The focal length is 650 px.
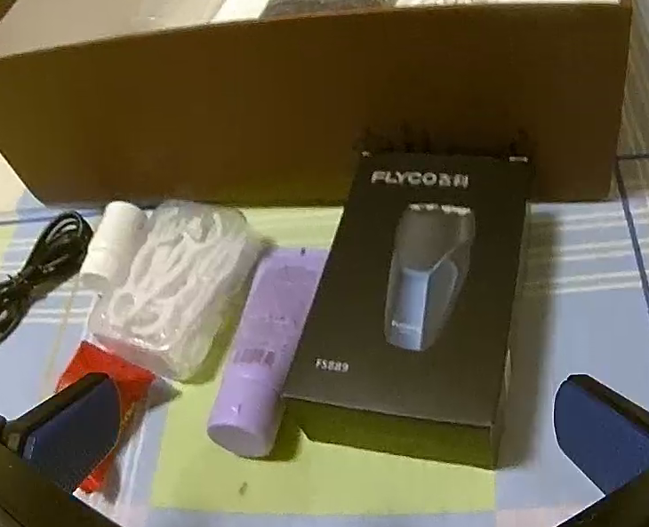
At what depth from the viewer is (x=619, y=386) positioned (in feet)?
0.843

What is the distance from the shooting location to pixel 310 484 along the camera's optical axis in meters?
0.267

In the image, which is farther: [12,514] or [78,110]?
[78,110]

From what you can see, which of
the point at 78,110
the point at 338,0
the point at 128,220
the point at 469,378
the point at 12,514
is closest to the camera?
the point at 12,514

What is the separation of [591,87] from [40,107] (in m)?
0.268

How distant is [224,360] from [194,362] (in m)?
0.015

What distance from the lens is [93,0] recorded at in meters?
0.436

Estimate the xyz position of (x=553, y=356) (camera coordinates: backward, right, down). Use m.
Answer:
(-0.273, 0.098, 0.041)

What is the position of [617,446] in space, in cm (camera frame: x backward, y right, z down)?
(-10.2, 4.9, 3.1)

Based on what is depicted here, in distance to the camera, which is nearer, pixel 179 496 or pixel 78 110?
pixel 179 496

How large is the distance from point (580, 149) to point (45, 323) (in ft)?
0.964

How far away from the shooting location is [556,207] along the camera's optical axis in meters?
0.315

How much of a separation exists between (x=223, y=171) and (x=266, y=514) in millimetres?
173

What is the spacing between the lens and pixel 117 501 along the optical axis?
280 millimetres

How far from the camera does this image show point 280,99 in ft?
0.949

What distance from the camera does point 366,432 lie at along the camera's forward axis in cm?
25.2

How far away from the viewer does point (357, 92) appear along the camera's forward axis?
27.9cm

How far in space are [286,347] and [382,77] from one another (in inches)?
4.76

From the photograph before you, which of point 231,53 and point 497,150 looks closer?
point 231,53

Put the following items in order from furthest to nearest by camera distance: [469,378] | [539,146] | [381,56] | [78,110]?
1. [78,110]
2. [539,146]
3. [381,56]
4. [469,378]

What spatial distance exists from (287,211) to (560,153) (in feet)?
0.481

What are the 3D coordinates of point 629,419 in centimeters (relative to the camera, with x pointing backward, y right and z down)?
(-9.9, 5.0, 2.6)

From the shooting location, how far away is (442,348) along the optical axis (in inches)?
9.47
